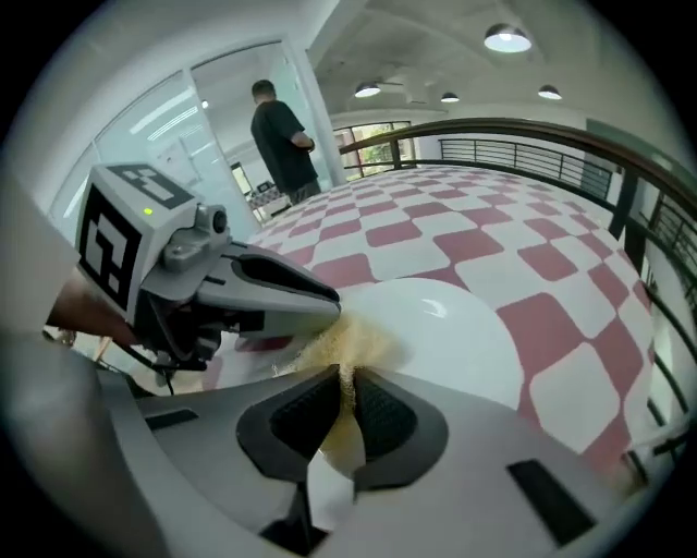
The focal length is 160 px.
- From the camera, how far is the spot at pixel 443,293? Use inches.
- About 5.3 inches.
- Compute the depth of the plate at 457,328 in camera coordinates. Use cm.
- I'd say 11.2 centimeters.
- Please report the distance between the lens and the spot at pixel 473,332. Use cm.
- The depth is 10.4 centimeters.
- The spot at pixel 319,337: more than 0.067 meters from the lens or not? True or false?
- True
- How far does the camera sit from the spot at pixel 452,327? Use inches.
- It's 4.5 inches away.
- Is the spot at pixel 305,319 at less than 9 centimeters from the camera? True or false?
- False
